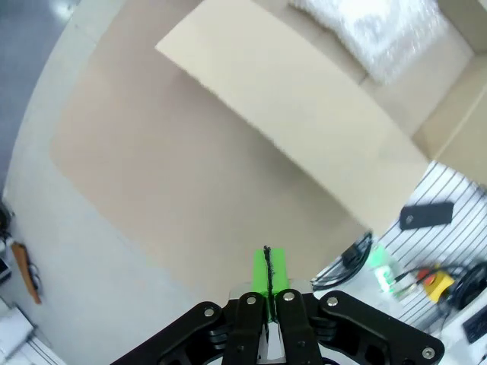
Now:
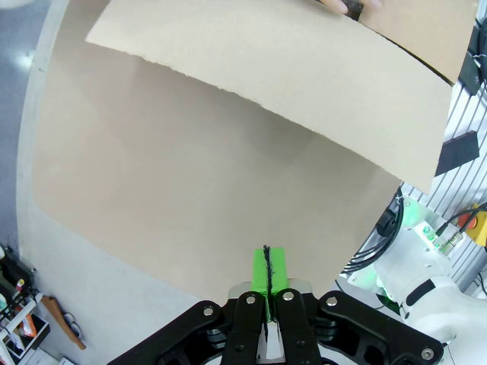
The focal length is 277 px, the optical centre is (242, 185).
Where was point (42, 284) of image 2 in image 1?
[16, 229]
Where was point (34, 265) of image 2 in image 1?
[14, 209]
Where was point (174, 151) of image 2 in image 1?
[193, 149]
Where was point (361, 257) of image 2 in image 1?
[323, 282]
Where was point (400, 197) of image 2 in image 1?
[370, 240]
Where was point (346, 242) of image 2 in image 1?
[313, 264]
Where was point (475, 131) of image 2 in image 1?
[453, 203]
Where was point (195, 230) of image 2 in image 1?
[190, 219]
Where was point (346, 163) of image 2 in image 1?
[330, 198]
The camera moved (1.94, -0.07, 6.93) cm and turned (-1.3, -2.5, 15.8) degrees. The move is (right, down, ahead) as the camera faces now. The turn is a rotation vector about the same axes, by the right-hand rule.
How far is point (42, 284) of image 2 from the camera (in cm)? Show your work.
In image 1: (16, 229)
Lens distortion: too large to triangulate
Estimated depth ~ 182.4 cm
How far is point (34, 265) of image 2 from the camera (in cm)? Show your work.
In image 1: (14, 209)
Lens distortion: too large to triangulate
Estimated depth ~ 176.2 cm
